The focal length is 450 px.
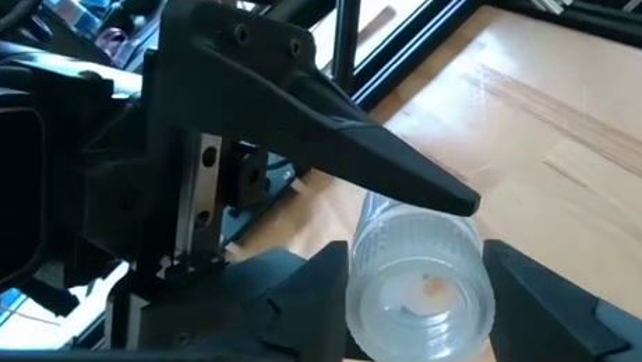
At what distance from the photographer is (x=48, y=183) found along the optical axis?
13.3 cm

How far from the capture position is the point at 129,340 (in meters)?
0.138

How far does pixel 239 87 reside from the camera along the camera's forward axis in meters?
0.114

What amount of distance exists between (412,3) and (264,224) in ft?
0.985

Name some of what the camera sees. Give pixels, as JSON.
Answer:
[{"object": "small clear vial", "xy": [419, 285]}]

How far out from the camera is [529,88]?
0.372 m

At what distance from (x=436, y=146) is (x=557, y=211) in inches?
5.23

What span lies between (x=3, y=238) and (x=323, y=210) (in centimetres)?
33.6

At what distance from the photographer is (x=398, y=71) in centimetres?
48.6

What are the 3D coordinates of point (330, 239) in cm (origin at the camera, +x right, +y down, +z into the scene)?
(0.9, 5.4, 42.0)

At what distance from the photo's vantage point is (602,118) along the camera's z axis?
0.313 m

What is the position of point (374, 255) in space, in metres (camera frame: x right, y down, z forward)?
(0.012, 0.016, 0.098)

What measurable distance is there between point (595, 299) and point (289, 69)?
0.290 feet

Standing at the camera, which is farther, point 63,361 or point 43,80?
point 43,80

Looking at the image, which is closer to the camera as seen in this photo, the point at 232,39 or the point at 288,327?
the point at 288,327

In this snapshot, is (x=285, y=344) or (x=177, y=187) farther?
(x=177, y=187)

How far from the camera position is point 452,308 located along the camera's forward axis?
9.5 cm

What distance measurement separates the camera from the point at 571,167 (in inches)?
12.10
